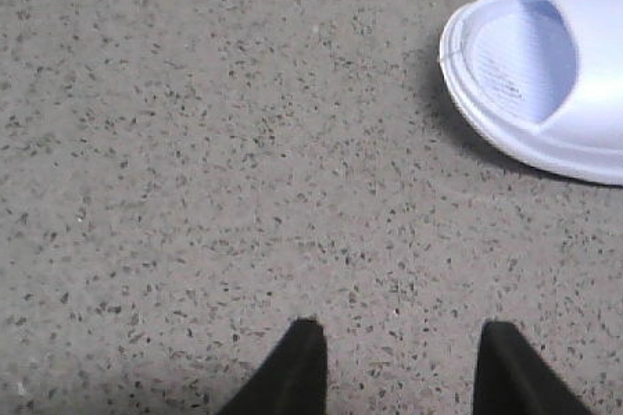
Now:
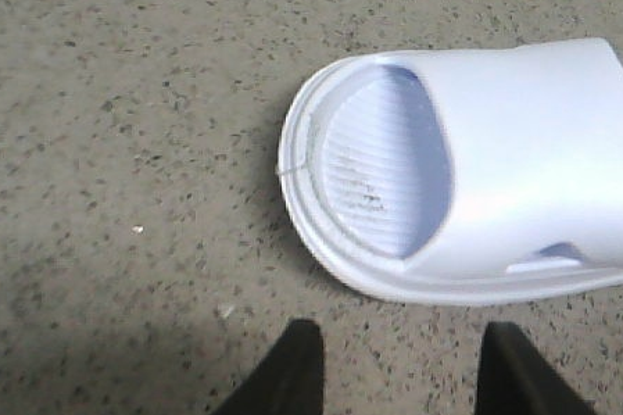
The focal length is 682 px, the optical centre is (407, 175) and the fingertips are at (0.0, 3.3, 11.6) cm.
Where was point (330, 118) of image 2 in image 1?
[478, 30]
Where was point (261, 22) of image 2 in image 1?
out of view
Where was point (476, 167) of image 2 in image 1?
[598, 55]
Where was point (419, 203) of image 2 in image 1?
[550, 95]
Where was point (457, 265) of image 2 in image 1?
[582, 126]
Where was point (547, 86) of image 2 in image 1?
out of view
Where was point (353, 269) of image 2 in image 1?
[496, 127]
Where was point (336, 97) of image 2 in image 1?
[483, 16]
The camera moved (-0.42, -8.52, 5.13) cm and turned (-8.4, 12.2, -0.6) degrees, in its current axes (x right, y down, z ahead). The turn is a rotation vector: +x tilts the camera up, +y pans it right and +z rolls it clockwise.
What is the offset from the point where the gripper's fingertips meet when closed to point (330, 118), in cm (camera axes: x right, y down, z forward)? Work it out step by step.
In image 1: (478, 30)
Lens distortion: small
With the camera's turn undone = (478, 30) rotated by (8.4, -12.2, 0.6) degrees = (334, -79)
Parallax in y = -79 - 118 = -197 px
Pixels from centre = -79 - 175 = -254 px
Depth = (focal length * move down - pixels from centre * move ahead) / parallax = (682 * (-8.52) - (-254) * 5.13) / (-197) = (-5810.64 - (-1303.02)) / (-197) = -4507.62 / (-197) = 22.9 cm
Right of the camera = (x - centre x) * depth / focal length = (330 - 407) * 22.9 / 682 = -2.6 cm
Down from the camera = (y - centre y) * depth / focal length = (118 - 175) * 22.9 / 682 = -1.9 cm
From the fingertips = (right, down, depth) - fingertips = (-2.6, -1.9, 22.9) - (0.0, 3.3, 11.6) = (-2.6, -5.2, 11.3) cm
Would the fingertips close on that exact spot? no
